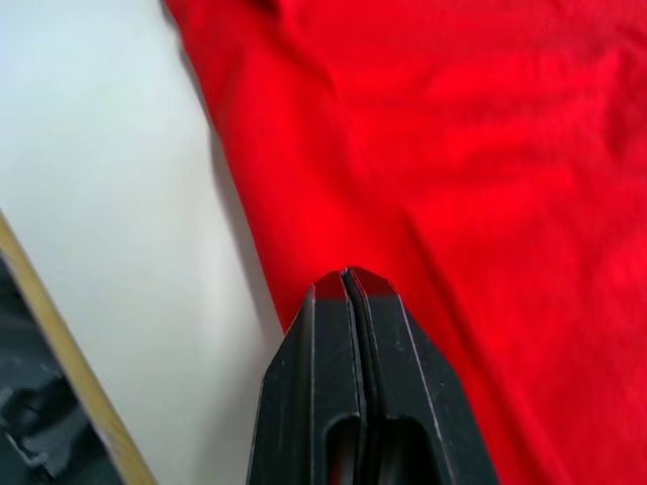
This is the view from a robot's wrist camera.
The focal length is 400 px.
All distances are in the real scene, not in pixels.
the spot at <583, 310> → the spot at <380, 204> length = 6 centimeters.
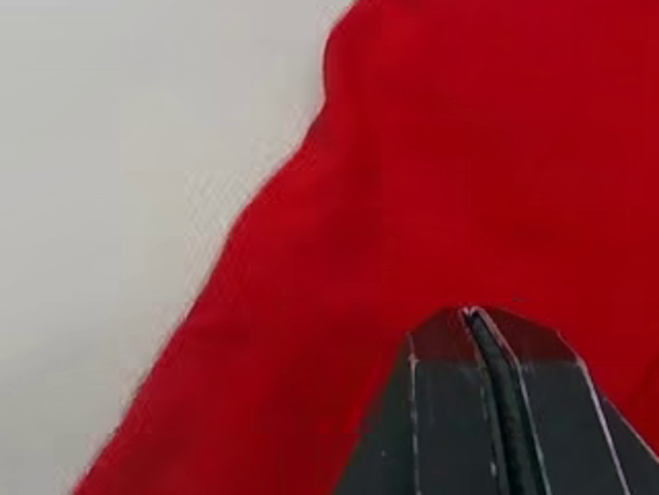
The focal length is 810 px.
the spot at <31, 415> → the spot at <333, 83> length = 7 centimeters.
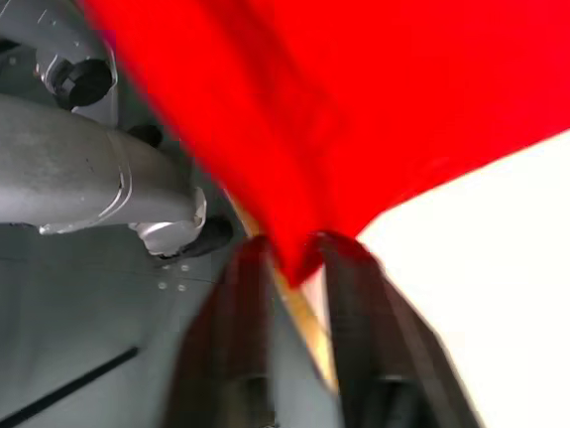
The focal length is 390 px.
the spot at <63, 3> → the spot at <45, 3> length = 3 centimeters.
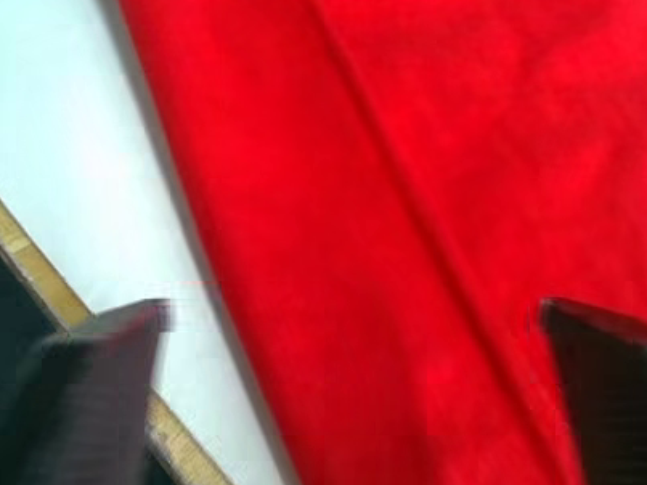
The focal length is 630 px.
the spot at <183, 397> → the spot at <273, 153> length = 7 centimeters.
